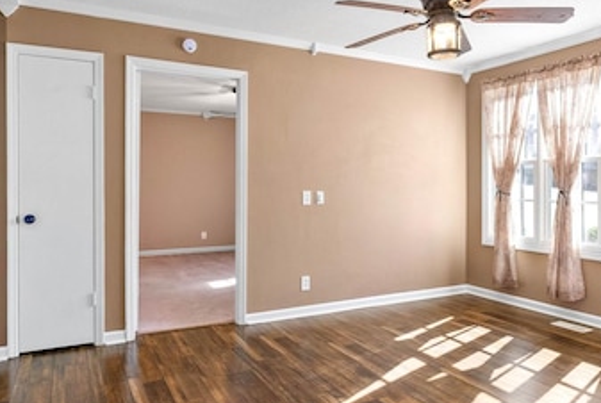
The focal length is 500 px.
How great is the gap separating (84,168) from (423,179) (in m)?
3.29

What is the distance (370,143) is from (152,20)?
2.31 metres

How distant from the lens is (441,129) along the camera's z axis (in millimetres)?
5359

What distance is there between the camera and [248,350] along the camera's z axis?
149 inches

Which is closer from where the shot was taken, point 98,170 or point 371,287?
point 98,170

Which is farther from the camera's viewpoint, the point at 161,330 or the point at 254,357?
the point at 161,330

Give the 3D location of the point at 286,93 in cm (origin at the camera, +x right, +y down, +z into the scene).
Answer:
(-12, -100, 455)

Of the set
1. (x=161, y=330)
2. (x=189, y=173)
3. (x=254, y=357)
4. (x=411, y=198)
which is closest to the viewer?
(x=254, y=357)

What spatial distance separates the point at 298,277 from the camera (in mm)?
4665

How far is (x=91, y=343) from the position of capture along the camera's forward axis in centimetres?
391

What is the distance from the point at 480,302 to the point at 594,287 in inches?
45.8

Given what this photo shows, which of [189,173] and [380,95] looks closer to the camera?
[380,95]

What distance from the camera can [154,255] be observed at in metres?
8.73

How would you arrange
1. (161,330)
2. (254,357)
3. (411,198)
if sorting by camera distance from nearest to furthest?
(254,357)
(161,330)
(411,198)

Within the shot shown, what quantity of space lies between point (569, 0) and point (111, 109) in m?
3.51

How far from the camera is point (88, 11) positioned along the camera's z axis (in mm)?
3804

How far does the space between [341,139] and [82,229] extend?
241 centimetres

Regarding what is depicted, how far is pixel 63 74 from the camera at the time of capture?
3.76 m

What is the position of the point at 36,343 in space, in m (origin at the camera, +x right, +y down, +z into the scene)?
(-1.90, 1.02, 3.76)

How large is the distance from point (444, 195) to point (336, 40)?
211cm

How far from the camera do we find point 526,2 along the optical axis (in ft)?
11.1

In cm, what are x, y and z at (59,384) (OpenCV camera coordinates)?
(-147, 112, 320)

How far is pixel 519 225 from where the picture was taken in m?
4.92
